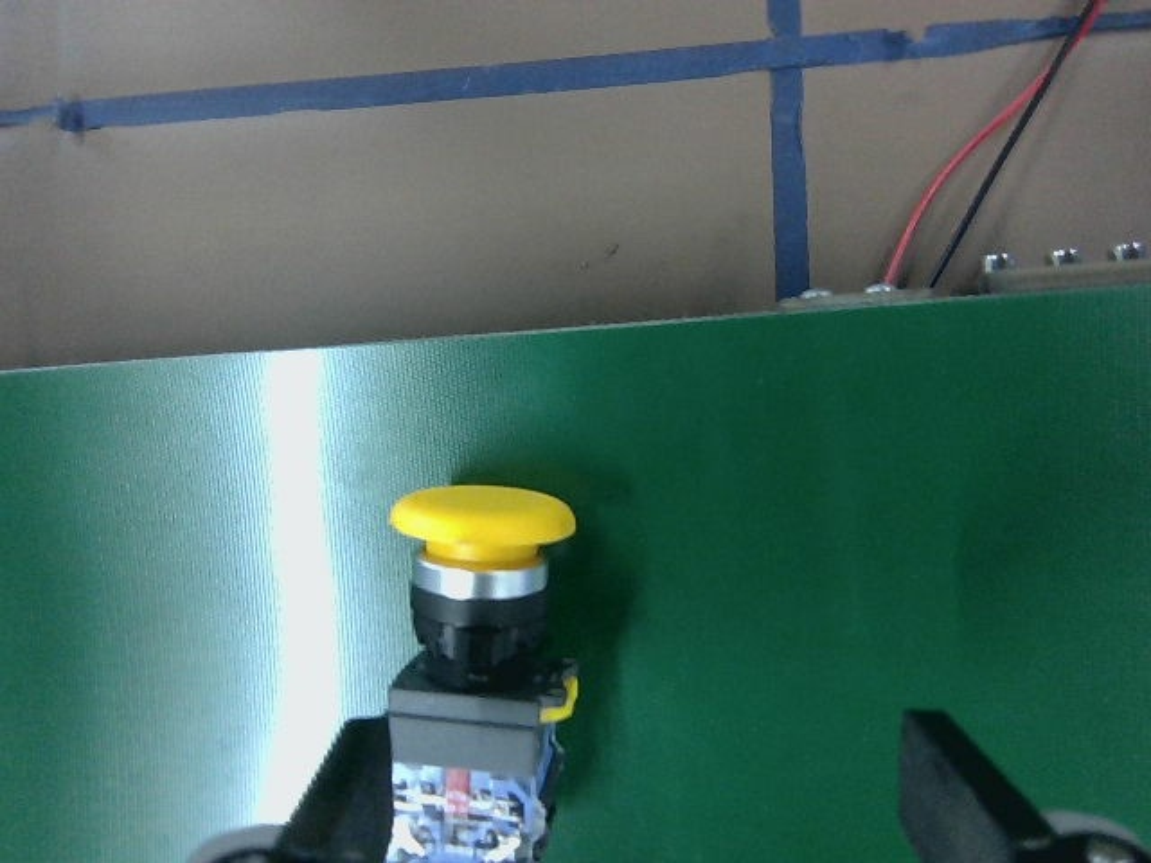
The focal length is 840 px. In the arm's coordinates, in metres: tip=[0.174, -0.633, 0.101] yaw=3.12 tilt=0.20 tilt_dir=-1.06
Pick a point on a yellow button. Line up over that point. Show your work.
Yellow button: at (479, 631)
Where the gripper would land: (646, 686)
Gap right in the picture ≈ -0.034 m
Gap up in the picture ≈ 0.017 m
Picture right, in the arm's axes = (cos(yaw), sin(yaw)) = (cos(3.12), sin(3.12)) = (-1.000, 0.022)
Picture up, in the arm's axes = (-sin(yaw), cos(yaw)) = (-0.022, -1.000)
Move = gap right * picture right + gap up * picture up = -0.034 * (-1.000, 0.022) + 0.017 * (-0.022, -1.000) = (0.034, -0.018) m
Target = tip + move = (0.174, -0.633) + (0.034, -0.018) = (0.208, -0.651) m
Distance to move = sqrt(0.034^2 + (-0.018)^2) = 0.038 m
Lined up to begin with (within 0.02 m)? 0.038 >= 0.02, so no
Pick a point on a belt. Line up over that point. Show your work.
Belt: at (865, 486)
Where the gripper would land: (646, 686)
Gap right in the picture ≈ 0.051 m
Gap up in the picture ≈ 0.046 m
Picture right, in the arm's axes = (cos(yaw), sin(yaw)) = (cos(3.12), sin(3.12)) = (-1.000, 0.022)
Picture up, in the arm's axes = (-sin(yaw), cos(yaw)) = (-0.022, -1.000)
Move = gap right * picture right + gap up * picture up = 0.051 * (-1.000, 0.022) + 0.046 * (-0.022, -1.000) = (-0.052, -0.045) m
Target = tip + move = (0.174, -0.633) + (-0.052, -0.045) = (0.122, -0.678) m
Distance to move = sqrt((-0.052)^2 + (-0.045)^2) = 0.069 m
Lined up to begin with (within 0.02 m)? 0.069 >= 0.02, so no
